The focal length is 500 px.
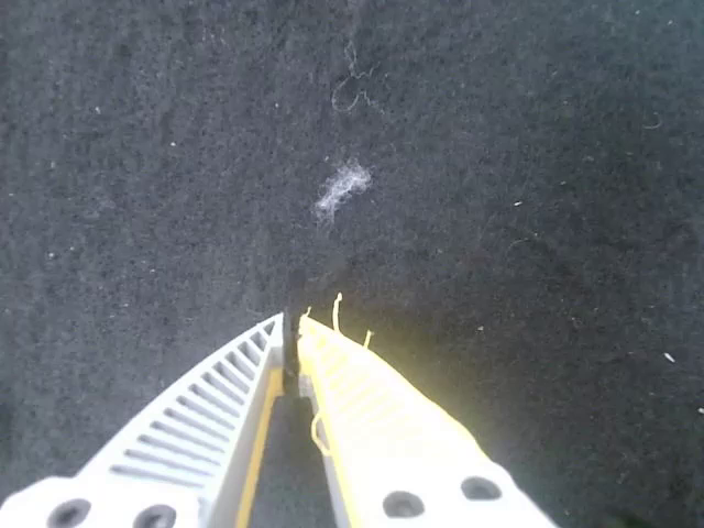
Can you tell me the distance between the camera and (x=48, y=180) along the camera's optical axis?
0.455 ft

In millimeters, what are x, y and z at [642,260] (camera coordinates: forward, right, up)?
(138, 83, -1)

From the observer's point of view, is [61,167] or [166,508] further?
[61,167]

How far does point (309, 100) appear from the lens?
14.0 cm

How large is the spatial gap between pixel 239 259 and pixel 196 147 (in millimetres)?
33

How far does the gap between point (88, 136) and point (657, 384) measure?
0.168m

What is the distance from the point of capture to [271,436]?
133 mm

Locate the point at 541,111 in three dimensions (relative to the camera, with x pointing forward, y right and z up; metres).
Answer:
(0.139, 0.056, 0.040)

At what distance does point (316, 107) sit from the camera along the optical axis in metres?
0.139

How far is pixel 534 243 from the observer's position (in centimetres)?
13.6

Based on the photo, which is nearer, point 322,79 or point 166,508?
point 166,508

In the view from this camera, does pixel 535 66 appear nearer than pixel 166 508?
No

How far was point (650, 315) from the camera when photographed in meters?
0.137

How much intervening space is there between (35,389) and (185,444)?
74 millimetres

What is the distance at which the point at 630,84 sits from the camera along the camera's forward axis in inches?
5.49

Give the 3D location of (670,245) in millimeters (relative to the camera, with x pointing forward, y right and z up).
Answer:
(136, 90, 3)

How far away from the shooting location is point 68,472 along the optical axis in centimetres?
13.3

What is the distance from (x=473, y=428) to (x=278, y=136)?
0.095m

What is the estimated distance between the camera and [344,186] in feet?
0.451

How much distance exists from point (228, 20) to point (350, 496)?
0.127 meters

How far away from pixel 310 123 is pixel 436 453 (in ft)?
0.305
